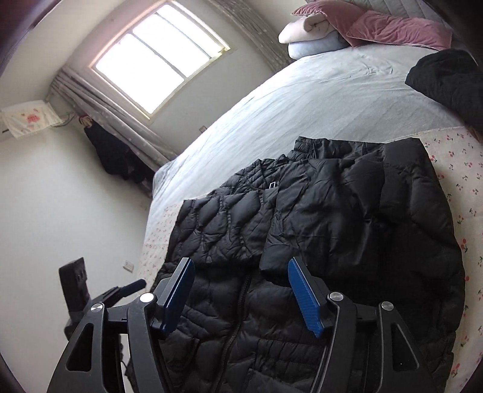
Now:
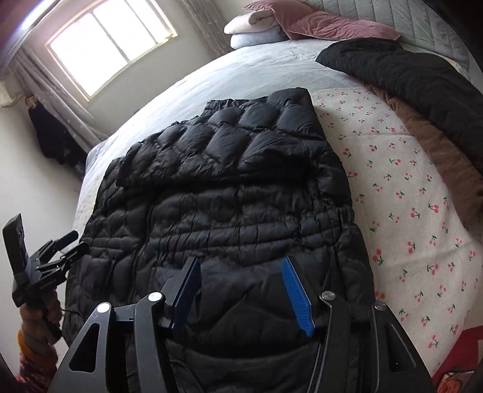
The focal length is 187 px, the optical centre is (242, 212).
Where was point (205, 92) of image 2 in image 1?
[282, 116]
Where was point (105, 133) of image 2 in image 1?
[172, 150]
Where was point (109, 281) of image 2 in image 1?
[191, 360]
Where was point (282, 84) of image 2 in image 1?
[378, 115]
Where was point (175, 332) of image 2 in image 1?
on the gripper
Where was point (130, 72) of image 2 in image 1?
[188, 88]
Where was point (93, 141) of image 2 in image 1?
[159, 158]
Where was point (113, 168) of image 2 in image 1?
[186, 214]
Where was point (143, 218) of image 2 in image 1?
[234, 303]
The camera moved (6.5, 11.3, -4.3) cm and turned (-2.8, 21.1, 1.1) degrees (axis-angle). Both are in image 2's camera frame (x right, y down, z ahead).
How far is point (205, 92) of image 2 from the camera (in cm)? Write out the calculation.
Match in image 1: (282, 116)
Lens distortion: too large to triangulate
Depth by eye ~ 61.4 cm
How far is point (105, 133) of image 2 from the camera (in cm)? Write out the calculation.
Match in image 1: (172, 150)
Lens distortion: too large to triangulate
Depth by eye ~ 164.2 cm
